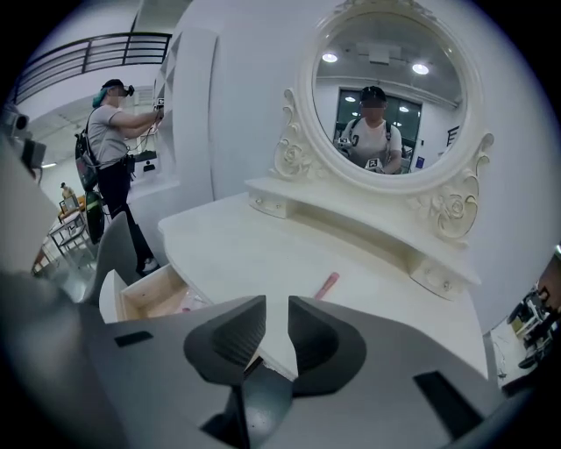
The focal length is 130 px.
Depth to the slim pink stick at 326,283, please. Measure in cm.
22.4 centimetres
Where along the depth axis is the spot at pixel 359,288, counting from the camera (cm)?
21.6 centimetres
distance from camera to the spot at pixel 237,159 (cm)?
67.4 centimetres
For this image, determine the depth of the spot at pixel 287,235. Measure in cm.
34.4 centimetres
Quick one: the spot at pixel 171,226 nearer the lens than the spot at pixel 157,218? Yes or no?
Yes
